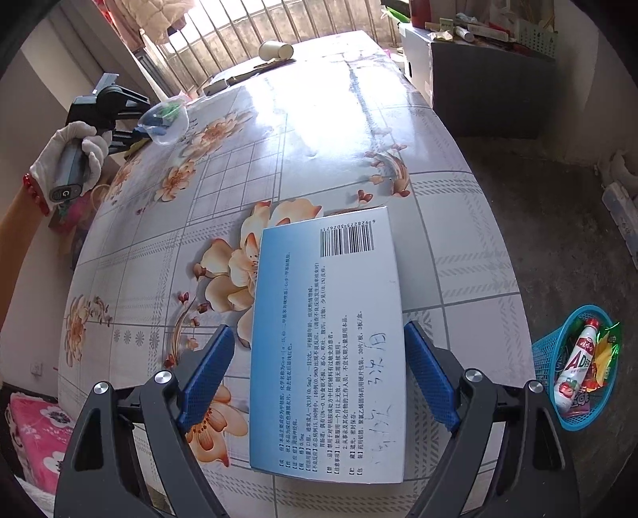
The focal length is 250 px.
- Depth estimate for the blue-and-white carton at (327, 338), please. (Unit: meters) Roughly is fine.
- Approx. 0.10 m.
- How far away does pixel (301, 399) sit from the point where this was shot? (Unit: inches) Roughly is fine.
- Approx. 4 in.
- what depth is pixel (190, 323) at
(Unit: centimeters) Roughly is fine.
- Approx. 17 cm.
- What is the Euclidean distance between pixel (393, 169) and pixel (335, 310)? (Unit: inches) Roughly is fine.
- Approx. 5 in.
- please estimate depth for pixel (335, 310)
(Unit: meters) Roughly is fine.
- Approx. 0.10 m.
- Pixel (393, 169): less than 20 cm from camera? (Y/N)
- Y.
